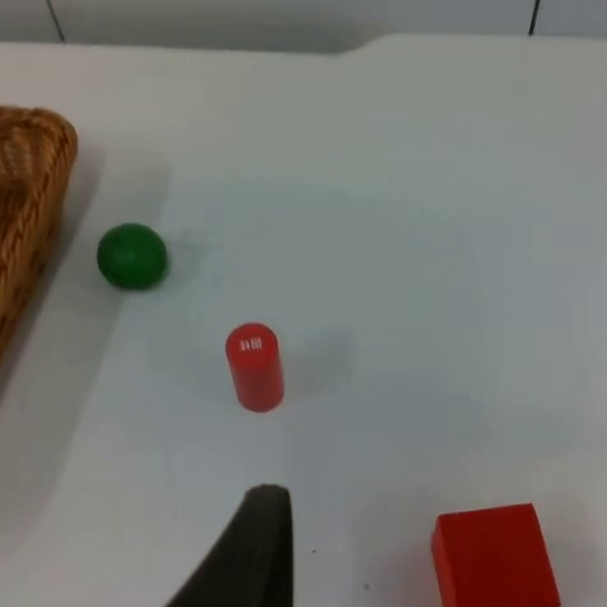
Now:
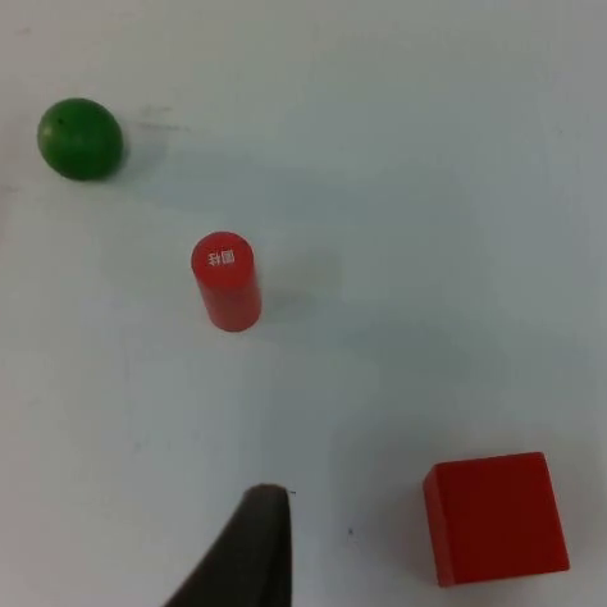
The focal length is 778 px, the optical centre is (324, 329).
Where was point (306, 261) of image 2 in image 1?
[323, 351]
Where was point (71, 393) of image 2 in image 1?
[119, 468]
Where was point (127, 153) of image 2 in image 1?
[169, 266]
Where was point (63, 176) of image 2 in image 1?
[115, 285]
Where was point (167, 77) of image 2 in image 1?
[203, 204]
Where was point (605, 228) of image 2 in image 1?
[581, 318]
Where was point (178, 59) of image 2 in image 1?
[213, 190]
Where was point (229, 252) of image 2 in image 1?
[257, 340]
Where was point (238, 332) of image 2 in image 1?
[263, 412]
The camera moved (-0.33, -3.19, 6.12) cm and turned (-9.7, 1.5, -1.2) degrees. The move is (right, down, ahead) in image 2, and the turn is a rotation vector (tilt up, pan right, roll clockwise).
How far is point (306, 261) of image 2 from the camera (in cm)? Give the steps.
Same point in image 1: (323, 351)
Lens distortion: small
Without the rotation = (323, 351) rotated by (9.7, -1.5, 1.2) degrees = (303, 218)
Disparity in y = 218 - 261 = -43 px
Pixels from centre = 218 - 329 = -111 px
Depth = (focal length × move down - pixels from centre × move ahead) / disparity = (778 × (-3.19) - (-111) × 6.12) / (-43) = (-2481.82 - (-679.32)) / (-43) = -1802.5 / (-43) = 41.9 cm
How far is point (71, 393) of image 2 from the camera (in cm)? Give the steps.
Same point in image 1: (119, 468)
Lens distortion: small
Without the rotation = (119, 468) rotated by (9.7, -1.5, 1.2) degrees = (99, 331)
Disparity in y = 331 - 393 = -62 px
Pixels from centre = 331 - 329 = 2 px
Depth = (focal length × move down - pixels from centre × move ahead) / disparity = (778 × (-3.19) - 2 × 6.12) / (-62) = (-2481.82 - 12.24) / (-62) = -2494.06 / (-62) = 40.2 cm
